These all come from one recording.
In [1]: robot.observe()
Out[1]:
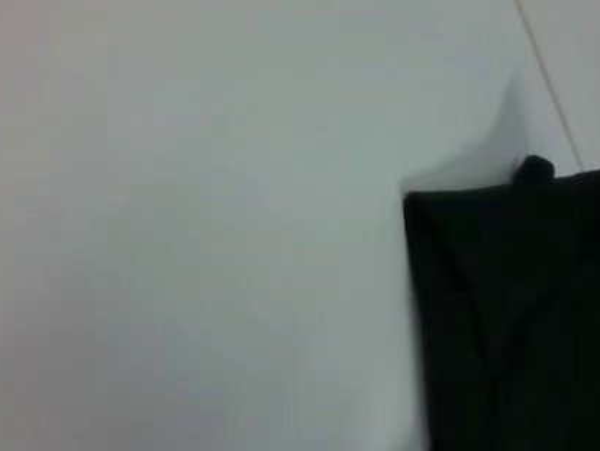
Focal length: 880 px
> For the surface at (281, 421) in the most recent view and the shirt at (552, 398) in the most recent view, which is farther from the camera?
It's the shirt at (552, 398) in the most recent view.
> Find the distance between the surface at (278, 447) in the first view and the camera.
About 18.5 cm from the camera.
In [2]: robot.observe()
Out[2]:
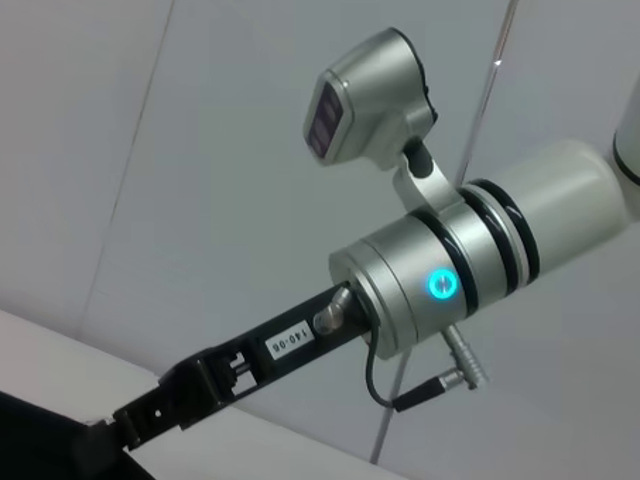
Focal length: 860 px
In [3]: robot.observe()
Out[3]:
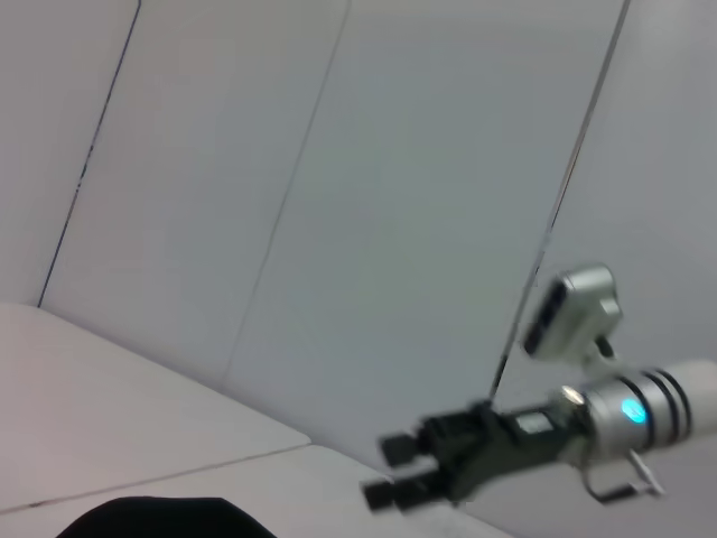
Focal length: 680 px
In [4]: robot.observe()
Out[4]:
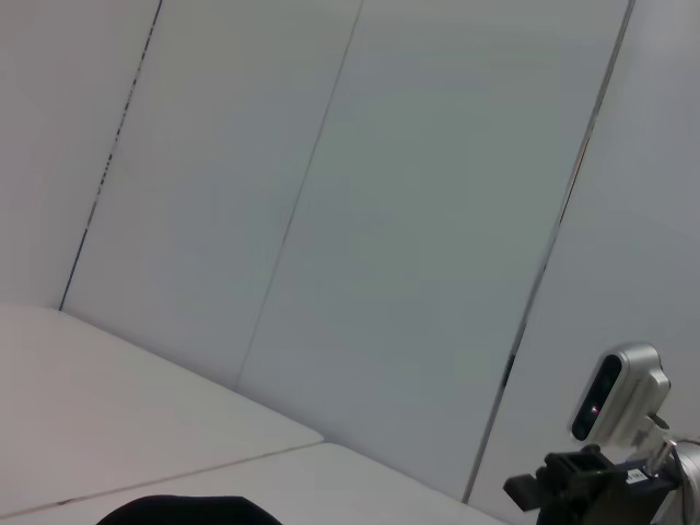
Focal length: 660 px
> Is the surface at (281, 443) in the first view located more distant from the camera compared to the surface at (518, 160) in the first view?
Nope
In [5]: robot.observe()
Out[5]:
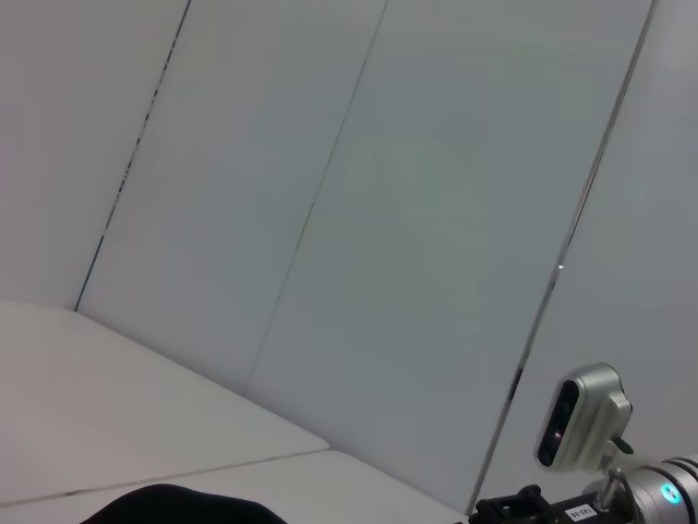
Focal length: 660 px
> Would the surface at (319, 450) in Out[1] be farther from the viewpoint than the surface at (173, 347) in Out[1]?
Yep
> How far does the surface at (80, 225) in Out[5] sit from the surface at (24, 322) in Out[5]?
My estimate is 22.3 cm.
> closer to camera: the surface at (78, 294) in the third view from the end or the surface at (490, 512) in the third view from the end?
Going with the surface at (490, 512) in the third view from the end.
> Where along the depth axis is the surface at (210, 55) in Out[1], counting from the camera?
19.2 cm, roughly.
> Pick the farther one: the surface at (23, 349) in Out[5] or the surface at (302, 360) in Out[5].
The more distant is the surface at (302, 360) in Out[5].
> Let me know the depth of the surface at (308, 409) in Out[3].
95.7 cm.
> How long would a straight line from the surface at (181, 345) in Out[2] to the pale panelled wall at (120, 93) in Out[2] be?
About 30.1 cm apart.
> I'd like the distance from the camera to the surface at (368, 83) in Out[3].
96.3 cm from the camera.
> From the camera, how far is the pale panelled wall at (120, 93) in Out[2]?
Looks like 99.4 cm.
